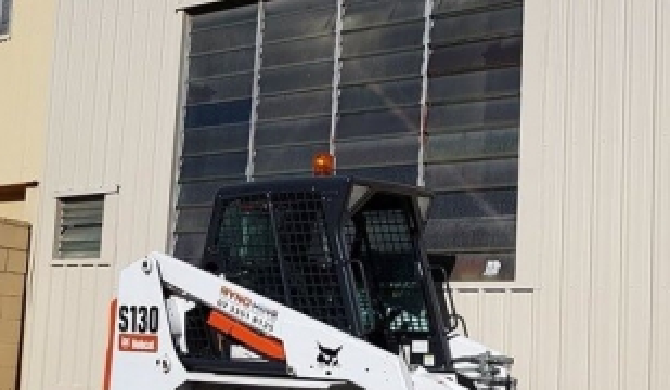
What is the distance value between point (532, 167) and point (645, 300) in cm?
149

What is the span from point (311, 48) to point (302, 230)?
12.2ft

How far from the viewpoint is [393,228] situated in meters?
7.93

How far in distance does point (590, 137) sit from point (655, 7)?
45.4 inches

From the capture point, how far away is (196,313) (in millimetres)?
7821

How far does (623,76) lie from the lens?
27.3 ft

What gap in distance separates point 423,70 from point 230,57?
8.28 ft

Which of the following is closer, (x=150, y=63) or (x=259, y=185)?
(x=259, y=185)

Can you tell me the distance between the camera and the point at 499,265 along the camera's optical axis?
8.76 m

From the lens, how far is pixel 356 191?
23.4ft

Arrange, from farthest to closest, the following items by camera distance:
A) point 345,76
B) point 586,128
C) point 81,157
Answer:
point 81,157, point 345,76, point 586,128

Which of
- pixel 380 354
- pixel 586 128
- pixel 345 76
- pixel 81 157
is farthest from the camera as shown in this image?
pixel 81 157

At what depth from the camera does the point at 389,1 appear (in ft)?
33.1

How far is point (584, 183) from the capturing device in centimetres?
834

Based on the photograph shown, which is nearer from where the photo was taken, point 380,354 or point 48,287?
point 380,354

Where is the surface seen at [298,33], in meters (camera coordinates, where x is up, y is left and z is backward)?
(1.65, 0.37, -10.73)

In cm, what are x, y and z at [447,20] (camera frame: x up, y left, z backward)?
(162, -105, -965)

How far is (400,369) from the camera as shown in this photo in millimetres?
6319

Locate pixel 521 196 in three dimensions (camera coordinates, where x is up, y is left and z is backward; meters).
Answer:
(-0.01, -1.57, -8.64)

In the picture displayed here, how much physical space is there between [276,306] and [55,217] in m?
5.97

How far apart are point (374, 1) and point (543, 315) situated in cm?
365

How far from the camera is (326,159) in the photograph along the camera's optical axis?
7526 mm

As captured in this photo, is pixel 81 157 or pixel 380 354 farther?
pixel 81 157
